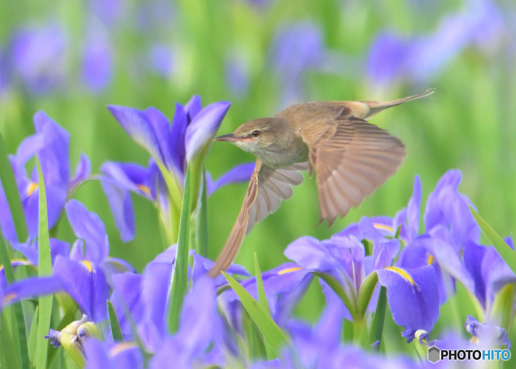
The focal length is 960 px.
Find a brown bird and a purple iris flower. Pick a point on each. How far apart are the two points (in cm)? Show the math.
Brown bird: at (309, 149), depth: about 81.0 cm
Purple iris flower: at (166, 151), depth: about 75.1 cm
Offset in the image plane: about 11.6 cm
Depth offset = 81.0 - 75.1 = 5.9 cm
Straight-line distance = sqrt(offset in the image plane^2 + depth offset^2) = sqrt(11.6^2 + 5.9^2) = 13.0 cm
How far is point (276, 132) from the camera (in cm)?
87.1
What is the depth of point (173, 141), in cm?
75.4
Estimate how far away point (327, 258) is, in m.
0.663
